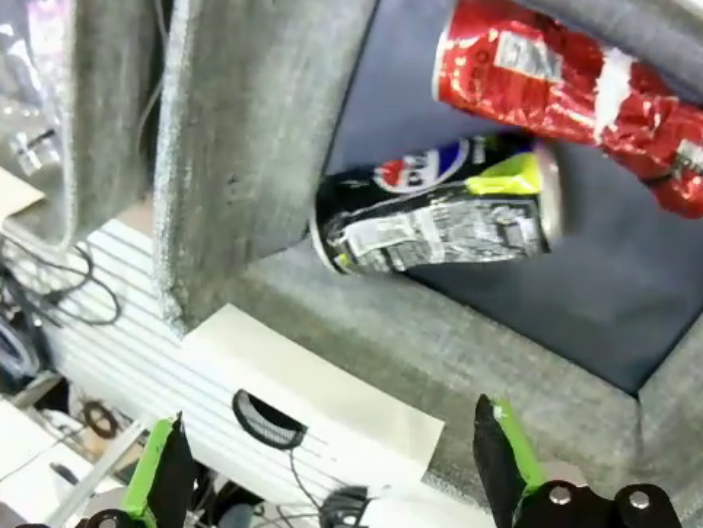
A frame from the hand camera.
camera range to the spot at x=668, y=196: 0.20 m.
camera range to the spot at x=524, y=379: 0.28 m.
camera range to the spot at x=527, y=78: 0.18 m.
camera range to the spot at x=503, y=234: 0.22 m.
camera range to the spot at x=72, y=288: 0.65 m.
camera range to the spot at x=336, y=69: 0.24 m.
